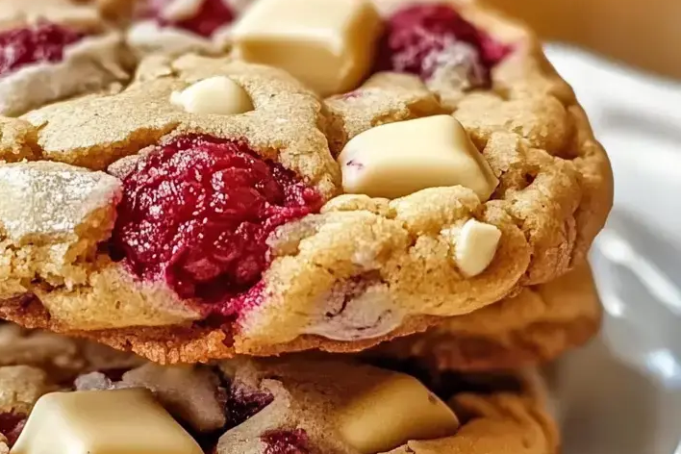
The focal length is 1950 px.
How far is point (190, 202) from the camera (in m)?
0.20
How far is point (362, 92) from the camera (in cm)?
22.0
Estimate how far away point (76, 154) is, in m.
0.21
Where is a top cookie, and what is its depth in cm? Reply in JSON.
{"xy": [220, 145], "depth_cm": 20.4}
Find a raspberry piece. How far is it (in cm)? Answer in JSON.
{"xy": [205, 216], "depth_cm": 19.6}
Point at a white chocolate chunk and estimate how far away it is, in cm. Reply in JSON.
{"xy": [108, 450], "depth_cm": 20.0}
